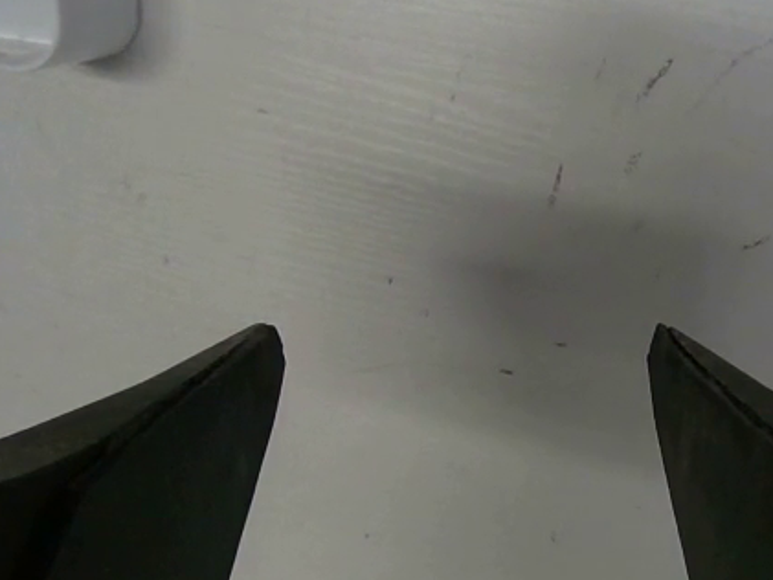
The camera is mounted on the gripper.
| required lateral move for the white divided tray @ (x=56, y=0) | left |
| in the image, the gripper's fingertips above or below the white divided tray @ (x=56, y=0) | below |
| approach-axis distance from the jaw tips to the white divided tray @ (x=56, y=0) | 9.0 centimetres |
